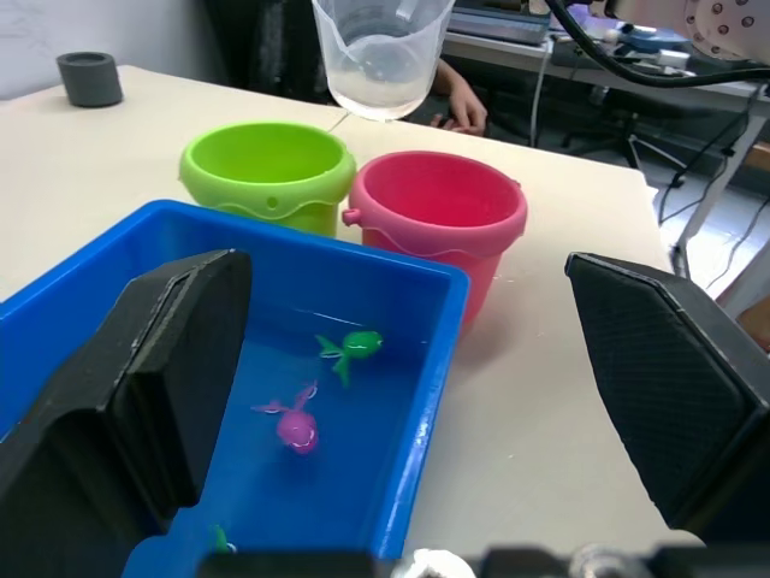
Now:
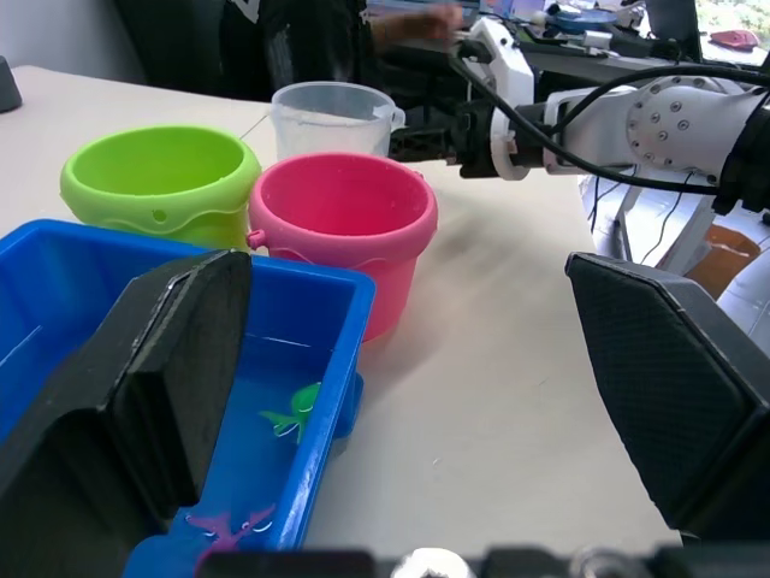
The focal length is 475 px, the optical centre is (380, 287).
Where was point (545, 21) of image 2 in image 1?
[617, 38]
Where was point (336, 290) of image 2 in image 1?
[431, 282]
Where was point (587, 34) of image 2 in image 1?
[662, 53]
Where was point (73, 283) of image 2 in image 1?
hidden
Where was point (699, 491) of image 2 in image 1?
on the gripper
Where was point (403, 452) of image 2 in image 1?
[482, 441]
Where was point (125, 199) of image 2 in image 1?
[240, 185]
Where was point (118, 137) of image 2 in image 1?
[230, 130]
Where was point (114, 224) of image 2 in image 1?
[228, 207]
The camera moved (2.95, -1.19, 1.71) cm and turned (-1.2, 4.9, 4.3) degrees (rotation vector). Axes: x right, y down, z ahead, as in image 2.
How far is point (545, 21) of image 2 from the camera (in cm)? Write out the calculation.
Match in image 1: (617, 38)
Lens distortion: small
Corrected for the turn = (617, 38) rotated by (1.2, -4.9, -4.3) degrees = (552, 19)
Parallax in x = 552 − 545 = 7 px, too small to triangulate
Depth by eye ≈ 106.1 cm
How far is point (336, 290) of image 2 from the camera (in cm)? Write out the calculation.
Match in image 1: (431, 282)
Lens distortion: small
Corrected for the turn = (431, 282) rotated by (1.2, -4.9, -4.3) degrees = (389, 270)
Parallax in x = 389 − 336 = 53 px
Pixels from centre = 389 − 380 = 9 px
Depth = (focal length × move right − pixels from centre × move ahead) ÷ parallax = (475 × 2.95 − 9 × 1.71) ÷ 53 = (1401.25 − 15.39) ÷ 53 = 1385.86 ÷ 53 = 26.1 cm
